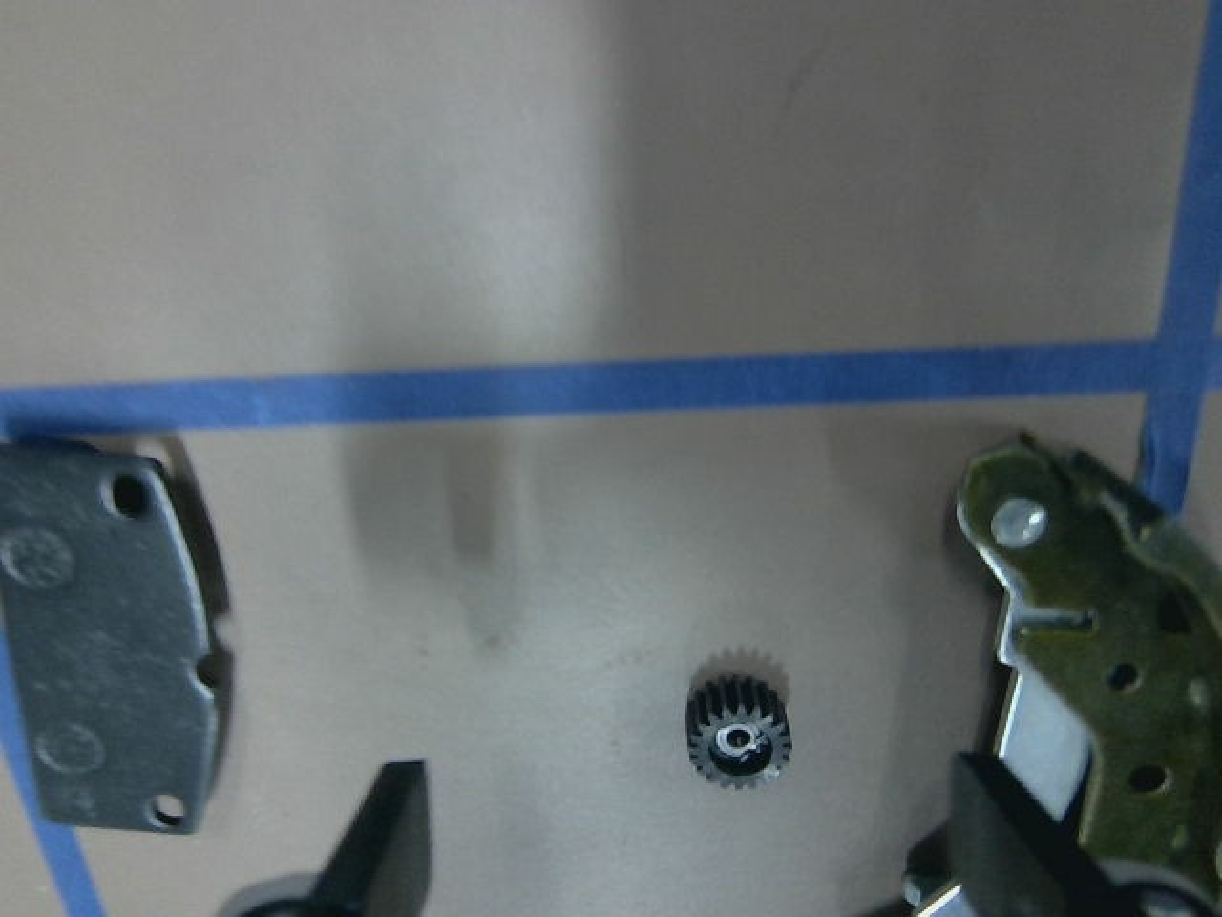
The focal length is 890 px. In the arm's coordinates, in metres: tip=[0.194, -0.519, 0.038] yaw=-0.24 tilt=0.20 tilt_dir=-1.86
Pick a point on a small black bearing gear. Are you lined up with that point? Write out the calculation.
Small black bearing gear: pixel (739, 744)
Going straight down, the gripper lands at: (676, 692)
Error right in the image ≈ 0.013 m
Error up in the image ≈ -0.009 m
Image right, in the arm's axes = (cos(yaw), sin(yaw)) = (cos(-0.24), sin(-0.24)) = (0.971, -0.238)
Image up, in the arm's axes = (-sin(yaw), cos(yaw)) = (0.238, 0.971)
Move = error right × image right + error up × image up = 0.013 × (0.971, -0.238) + (-0.009) × (0.238, 0.971) = (0.010, -0.012) m
Goal = tip + move = (0.194, -0.519) + (0.010, -0.012) = (0.204, -0.531) m
Distance to move = √(0.010² + (-0.012)²) = 0.016 m
Lined up (within 0.02 m)? 0.016 < 0.02, so yes
